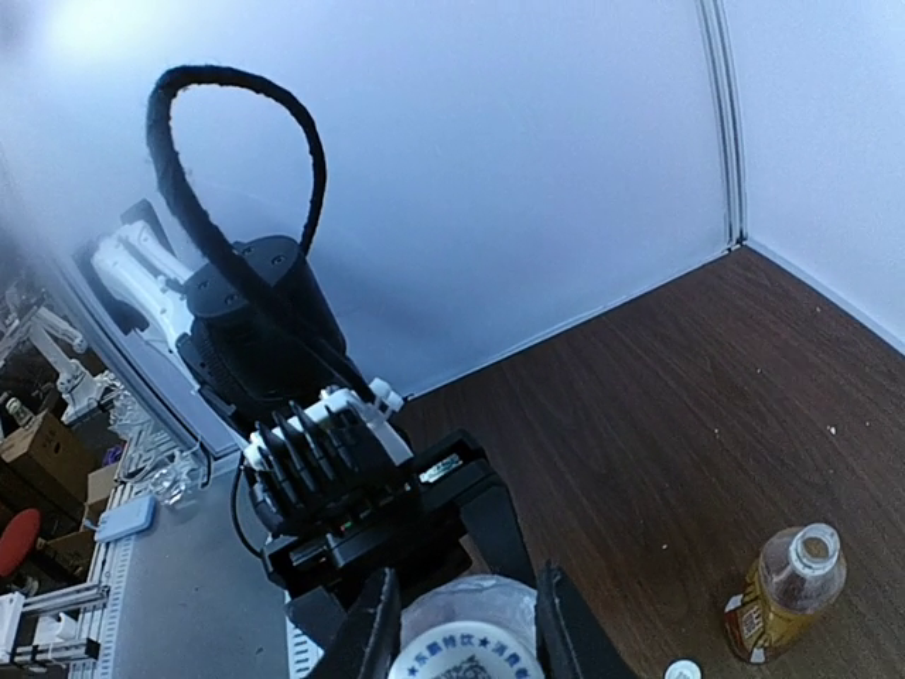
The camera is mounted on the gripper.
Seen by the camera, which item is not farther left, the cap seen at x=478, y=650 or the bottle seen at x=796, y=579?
the bottle
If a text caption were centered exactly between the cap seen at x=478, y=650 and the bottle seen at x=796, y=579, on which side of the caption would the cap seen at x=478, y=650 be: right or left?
left
